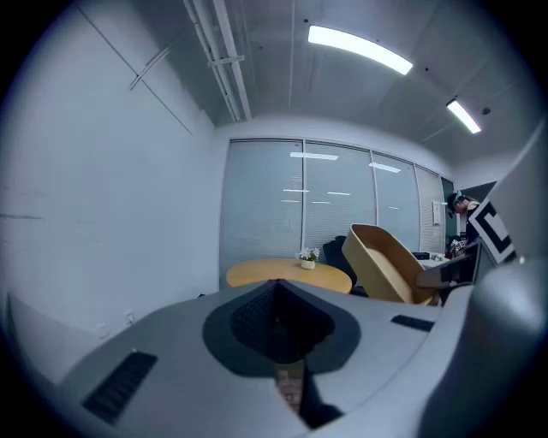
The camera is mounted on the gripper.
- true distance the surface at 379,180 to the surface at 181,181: 2.43m
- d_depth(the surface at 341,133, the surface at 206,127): 0.22m
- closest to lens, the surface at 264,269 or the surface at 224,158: The surface at 264,269
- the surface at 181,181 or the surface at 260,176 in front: The surface at 181,181
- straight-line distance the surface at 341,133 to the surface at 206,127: 1.81m
